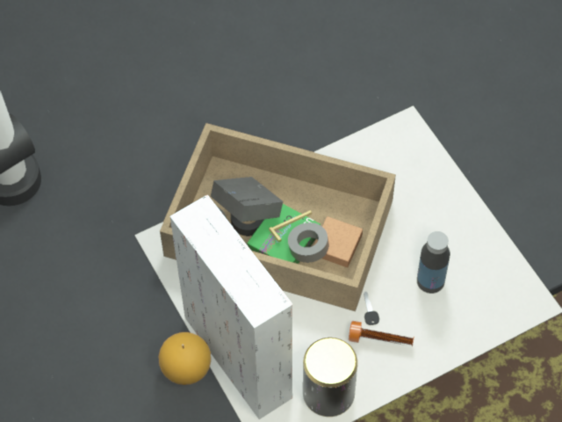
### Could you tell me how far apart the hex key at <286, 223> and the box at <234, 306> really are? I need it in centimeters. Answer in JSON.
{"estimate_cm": 36}

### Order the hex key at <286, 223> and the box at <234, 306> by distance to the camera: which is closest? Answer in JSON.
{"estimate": "box"}

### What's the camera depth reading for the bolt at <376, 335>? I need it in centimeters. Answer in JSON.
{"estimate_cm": 201}

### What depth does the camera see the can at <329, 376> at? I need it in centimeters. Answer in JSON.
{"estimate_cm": 188}

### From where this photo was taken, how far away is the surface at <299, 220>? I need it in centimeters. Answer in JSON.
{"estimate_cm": 210}

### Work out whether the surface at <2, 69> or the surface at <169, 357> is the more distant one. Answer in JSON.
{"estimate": "surface at <2, 69>"}

